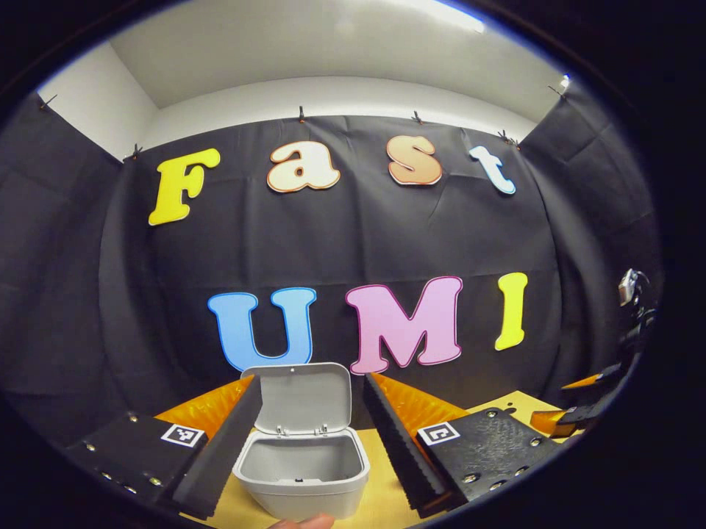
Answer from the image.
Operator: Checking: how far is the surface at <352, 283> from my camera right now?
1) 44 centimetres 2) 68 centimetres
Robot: 2
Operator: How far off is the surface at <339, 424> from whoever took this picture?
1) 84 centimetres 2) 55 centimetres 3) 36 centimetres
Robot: 3
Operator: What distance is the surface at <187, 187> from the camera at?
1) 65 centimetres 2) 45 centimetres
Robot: 1
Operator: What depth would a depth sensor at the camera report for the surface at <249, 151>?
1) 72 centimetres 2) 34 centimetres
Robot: 1
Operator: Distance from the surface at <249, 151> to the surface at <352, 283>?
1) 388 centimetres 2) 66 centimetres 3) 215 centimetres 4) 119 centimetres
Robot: 2
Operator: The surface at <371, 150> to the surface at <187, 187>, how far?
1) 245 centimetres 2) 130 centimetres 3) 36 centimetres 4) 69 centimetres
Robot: 4
